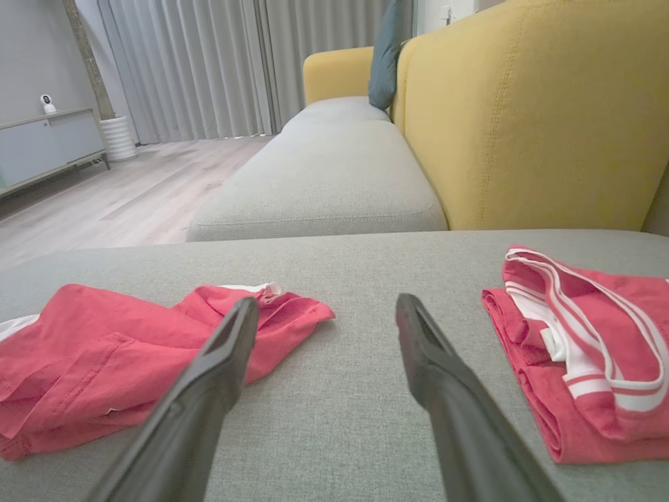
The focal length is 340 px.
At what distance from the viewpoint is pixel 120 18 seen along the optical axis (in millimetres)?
3385

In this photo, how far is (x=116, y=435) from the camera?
0.774ft

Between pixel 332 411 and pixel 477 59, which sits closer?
pixel 332 411

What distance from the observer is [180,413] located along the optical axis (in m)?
0.064

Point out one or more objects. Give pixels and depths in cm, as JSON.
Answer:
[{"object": "jersey", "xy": [628, 348], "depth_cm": 23.1}]

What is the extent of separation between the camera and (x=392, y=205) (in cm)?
70.1

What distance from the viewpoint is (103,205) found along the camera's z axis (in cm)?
203.9

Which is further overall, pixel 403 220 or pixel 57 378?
pixel 403 220

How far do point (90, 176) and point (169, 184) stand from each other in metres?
0.988

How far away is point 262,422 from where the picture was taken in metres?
0.238

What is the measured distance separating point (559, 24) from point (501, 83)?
3.78 inches

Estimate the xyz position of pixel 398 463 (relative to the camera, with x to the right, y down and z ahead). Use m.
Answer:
(0.041, 0.135, 0.209)

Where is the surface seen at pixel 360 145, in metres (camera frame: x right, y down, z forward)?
(0.080, -0.326, 1.099)

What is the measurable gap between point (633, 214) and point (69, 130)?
3245mm

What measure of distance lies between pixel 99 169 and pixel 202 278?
327.9 centimetres

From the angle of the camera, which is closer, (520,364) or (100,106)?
(520,364)

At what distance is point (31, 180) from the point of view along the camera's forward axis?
7.158ft

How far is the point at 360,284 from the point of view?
0.374 m
